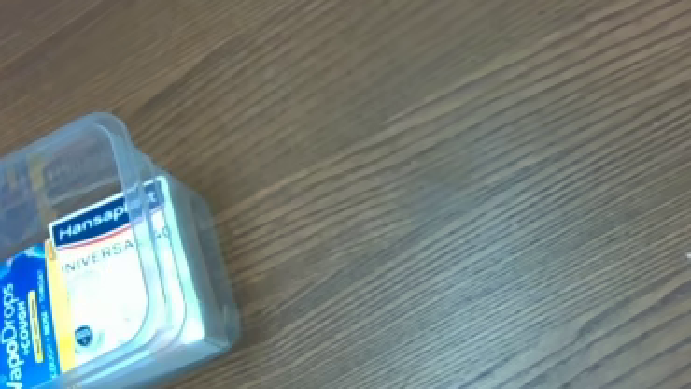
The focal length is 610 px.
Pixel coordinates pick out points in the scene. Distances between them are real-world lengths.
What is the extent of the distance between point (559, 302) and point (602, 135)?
100mm

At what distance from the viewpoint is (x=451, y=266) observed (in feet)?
1.132

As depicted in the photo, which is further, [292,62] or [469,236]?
[292,62]

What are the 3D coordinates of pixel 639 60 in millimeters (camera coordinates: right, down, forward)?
(172, -78, 345)

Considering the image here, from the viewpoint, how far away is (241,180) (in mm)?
414

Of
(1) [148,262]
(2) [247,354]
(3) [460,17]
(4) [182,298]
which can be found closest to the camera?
(1) [148,262]

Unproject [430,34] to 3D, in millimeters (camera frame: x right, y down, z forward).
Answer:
(56, -103, 400)

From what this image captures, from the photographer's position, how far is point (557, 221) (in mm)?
332

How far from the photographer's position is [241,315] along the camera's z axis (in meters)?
0.381

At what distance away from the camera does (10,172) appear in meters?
0.356

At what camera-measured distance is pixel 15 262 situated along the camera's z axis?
1.351ft

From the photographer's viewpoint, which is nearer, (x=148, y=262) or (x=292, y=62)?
(x=148, y=262)

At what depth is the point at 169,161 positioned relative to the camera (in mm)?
440

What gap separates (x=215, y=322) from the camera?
13.75 inches

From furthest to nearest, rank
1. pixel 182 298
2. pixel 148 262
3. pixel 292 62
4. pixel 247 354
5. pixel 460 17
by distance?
pixel 292 62, pixel 460 17, pixel 247 354, pixel 182 298, pixel 148 262

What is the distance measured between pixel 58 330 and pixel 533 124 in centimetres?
31.2

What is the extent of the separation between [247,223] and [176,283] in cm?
8.9

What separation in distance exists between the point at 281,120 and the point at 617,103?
0.700ft

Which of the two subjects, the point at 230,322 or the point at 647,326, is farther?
the point at 230,322

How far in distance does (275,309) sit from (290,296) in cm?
1.2

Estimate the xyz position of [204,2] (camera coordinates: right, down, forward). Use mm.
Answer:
(-103, -141, 476)

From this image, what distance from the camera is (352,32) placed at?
0.421 metres

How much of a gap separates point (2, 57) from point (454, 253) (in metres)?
0.414
